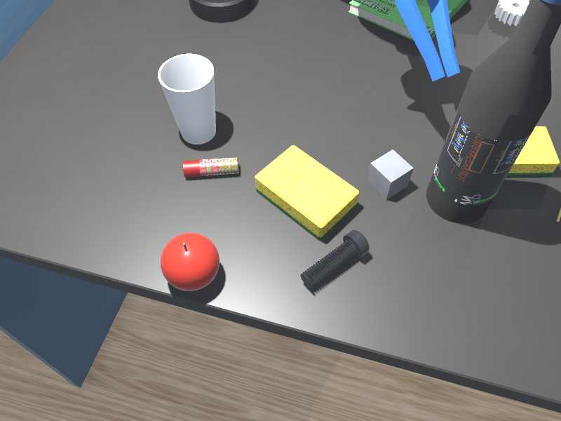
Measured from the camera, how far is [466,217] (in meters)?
0.610

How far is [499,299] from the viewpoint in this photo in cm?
56.6

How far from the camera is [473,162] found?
53.2 cm

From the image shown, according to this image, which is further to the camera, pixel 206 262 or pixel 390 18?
pixel 390 18

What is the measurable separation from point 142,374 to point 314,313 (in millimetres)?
914

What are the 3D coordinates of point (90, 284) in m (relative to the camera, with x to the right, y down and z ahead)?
(-0.460, 0.179, 1.233)

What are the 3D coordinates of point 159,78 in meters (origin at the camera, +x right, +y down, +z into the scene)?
(-0.147, -0.160, 0.618)

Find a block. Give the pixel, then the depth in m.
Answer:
(389, 174), 0.618 m

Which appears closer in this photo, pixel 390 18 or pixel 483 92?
pixel 483 92

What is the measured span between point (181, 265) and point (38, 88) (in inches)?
16.58

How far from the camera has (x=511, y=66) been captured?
0.448 metres

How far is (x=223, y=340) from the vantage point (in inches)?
53.93

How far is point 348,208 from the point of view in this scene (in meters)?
0.619

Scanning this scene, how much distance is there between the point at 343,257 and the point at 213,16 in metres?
0.485

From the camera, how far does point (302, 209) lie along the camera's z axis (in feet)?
1.965

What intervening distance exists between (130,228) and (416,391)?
0.953 m

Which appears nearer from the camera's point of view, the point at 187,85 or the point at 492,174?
the point at 492,174

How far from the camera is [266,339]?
4.495 feet

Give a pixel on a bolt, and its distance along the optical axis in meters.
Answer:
[336, 257], 0.572 meters
